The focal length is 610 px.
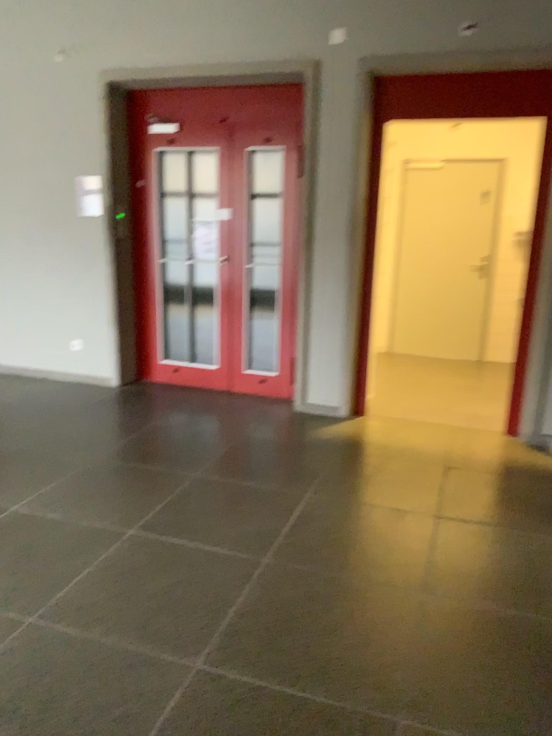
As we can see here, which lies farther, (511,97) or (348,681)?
(511,97)

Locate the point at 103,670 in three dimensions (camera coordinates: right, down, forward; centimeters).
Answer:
(-57, 102, 203)

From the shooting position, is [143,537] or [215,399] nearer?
[143,537]

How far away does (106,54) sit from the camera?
4.64 m

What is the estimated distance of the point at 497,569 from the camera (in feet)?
8.77

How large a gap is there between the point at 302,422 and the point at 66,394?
6.44 ft

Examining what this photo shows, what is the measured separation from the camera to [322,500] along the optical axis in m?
3.28

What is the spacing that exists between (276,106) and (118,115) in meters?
1.27

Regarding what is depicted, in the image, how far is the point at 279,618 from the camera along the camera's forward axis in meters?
2.30

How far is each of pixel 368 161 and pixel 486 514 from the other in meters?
2.46

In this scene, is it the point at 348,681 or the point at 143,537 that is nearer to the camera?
the point at 348,681

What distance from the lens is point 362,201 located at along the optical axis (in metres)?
4.30

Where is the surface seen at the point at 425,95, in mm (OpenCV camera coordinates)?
(988, -1738, 4031)

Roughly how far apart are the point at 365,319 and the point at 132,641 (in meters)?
2.93

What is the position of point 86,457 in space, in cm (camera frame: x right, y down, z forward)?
(-115, 59, 374)

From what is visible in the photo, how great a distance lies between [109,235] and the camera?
16.3 ft

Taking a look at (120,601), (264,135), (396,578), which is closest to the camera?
(120,601)

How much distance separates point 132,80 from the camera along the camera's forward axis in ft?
15.2

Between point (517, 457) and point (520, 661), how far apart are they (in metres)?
2.03

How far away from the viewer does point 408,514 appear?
10.3ft

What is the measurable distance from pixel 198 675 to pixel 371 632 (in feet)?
2.11

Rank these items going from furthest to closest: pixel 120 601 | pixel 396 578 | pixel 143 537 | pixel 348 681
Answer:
1. pixel 143 537
2. pixel 396 578
3. pixel 120 601
4. pixel 348 681

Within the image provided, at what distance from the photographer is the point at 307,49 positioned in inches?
163
